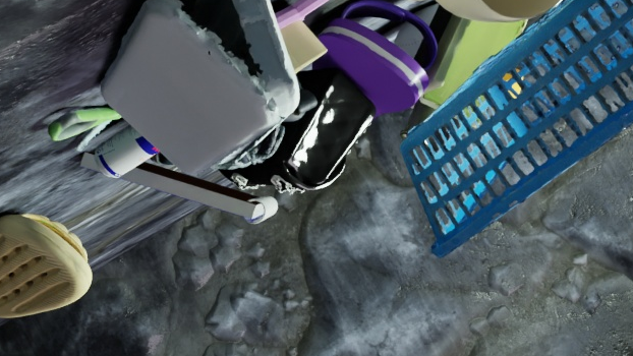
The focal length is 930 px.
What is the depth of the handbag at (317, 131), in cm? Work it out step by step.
Endpoints: (340, 69), (243, 190)
Physical span ≈ 15.4 cm
Apparent span = √((340 - 243)² + (190 - 69)²) = 155 px
Distance from the camera = focal length × physical span / apparent span = 930 × 15.4 / 155 = 92.4 cm
